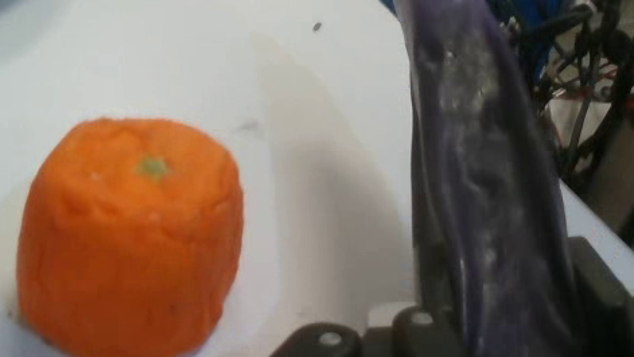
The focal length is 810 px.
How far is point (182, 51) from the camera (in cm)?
34.3
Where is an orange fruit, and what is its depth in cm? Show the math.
Pixel: (133, 237)
Opposite edges: (20, 233), (239, 251)
Size in pixels = √((239 - 20)² + (251 - 233)²) = 220 px
Actual size ≈ 5.8 cm
Distance = focal length × actual size / size in pixels = 810 × 5.8 / 220 = 21.4 cm
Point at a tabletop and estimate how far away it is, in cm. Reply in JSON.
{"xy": [195, 3], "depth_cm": 37.5}
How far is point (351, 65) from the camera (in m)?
0.36
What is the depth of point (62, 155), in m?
0.21
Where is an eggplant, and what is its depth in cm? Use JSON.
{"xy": [483, 191], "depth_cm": 17.0}
